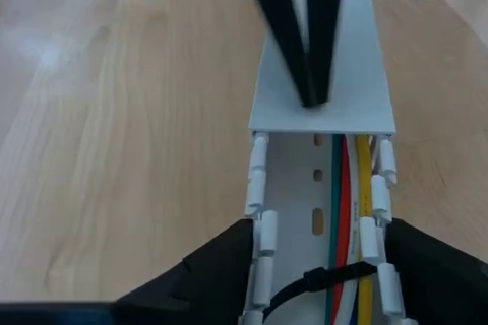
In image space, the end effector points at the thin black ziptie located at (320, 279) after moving down.
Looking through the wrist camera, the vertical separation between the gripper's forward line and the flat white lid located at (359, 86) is four centimetres up.
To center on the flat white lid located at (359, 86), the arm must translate right.
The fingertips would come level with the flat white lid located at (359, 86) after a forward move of four centimetres.
